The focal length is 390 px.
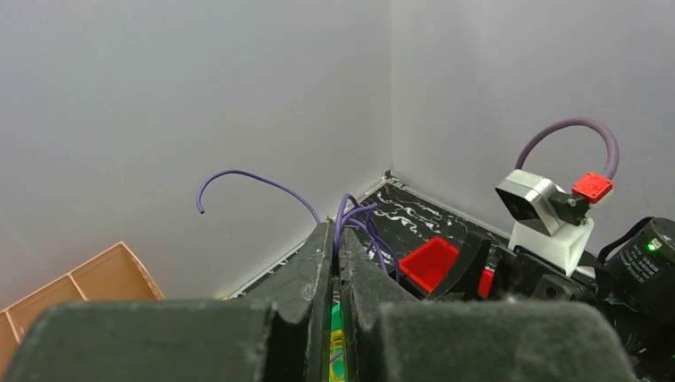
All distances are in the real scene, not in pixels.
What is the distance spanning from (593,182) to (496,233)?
0.689 metres

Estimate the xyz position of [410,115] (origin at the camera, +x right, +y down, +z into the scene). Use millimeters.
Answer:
(189, -194, 995)

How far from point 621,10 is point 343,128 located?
22.43 inches

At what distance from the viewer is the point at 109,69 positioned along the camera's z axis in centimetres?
55.1

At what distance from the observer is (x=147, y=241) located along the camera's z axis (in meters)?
0.688

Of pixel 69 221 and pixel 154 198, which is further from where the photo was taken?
pixel 154 198

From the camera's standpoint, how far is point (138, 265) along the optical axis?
2.028 feet

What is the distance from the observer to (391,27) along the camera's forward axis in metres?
0.908

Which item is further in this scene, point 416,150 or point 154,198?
point 416,150

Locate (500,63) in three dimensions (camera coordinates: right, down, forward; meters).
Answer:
(0.320, -0.251, 0.750)

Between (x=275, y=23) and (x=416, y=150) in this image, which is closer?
(x=275, y=23)

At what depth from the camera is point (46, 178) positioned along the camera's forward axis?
1.790ft

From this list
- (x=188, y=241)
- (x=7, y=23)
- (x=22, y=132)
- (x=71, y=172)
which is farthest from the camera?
(x=188, y=241)

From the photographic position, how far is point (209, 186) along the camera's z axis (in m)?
0.736

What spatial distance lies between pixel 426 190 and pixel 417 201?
7.8 cm

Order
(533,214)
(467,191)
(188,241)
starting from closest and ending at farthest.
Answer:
(533,214)
(188,241)
(467,191)

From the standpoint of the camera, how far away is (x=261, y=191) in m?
0.830

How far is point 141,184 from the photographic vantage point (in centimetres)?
64.5

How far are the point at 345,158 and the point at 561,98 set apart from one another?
493 mm

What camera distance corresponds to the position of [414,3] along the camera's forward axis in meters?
0.827

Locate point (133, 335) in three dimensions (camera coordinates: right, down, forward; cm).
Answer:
(-1.7, 1.2, 3.2)

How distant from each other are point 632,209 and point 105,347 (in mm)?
877

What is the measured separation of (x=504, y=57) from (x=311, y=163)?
0.461 metres
